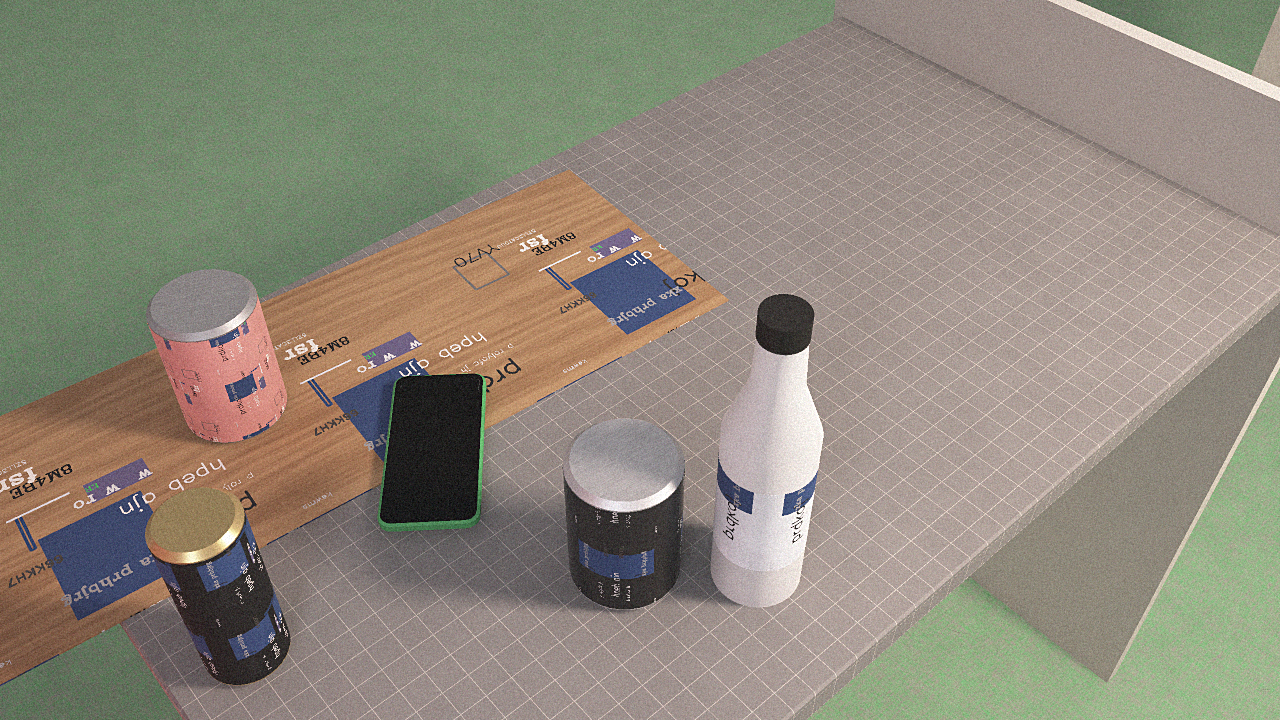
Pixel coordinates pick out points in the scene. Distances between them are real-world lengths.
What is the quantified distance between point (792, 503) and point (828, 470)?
0.160 m

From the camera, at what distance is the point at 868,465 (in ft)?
2.816

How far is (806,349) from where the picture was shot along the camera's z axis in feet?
2.099

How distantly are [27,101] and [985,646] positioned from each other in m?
2.150

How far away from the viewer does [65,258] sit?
2.107 metres

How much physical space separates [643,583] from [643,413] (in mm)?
177

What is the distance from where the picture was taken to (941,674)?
59.87 inches

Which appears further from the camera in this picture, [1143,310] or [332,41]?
[332,41]

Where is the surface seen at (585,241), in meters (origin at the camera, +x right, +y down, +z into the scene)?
(-0.047, -0.103, 1.038)

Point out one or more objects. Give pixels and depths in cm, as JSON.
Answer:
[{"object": "can", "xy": [218, 354], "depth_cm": 80.7}]

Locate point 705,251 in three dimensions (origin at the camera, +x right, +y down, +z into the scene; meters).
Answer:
(0.057, -0.094, 1.031)

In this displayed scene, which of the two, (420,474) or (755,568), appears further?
(420,474)

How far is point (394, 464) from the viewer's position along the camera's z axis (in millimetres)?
845

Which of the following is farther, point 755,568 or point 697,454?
point 697,454

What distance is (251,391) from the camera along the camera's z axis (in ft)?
2.765

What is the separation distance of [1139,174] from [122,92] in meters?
2.112

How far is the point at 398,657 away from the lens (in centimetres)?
74.5

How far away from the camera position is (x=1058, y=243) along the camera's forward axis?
3.410 ft
